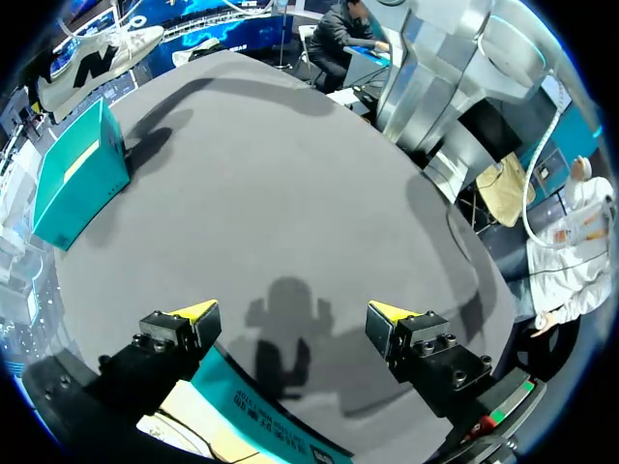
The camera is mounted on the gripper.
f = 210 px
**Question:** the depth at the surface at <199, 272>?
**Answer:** about 0.310 m

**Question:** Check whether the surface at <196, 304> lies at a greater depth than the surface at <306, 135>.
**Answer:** no

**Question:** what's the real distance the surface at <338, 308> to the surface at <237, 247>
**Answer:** about 0.197 m

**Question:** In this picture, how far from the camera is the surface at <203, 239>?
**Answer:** about 0.332 m

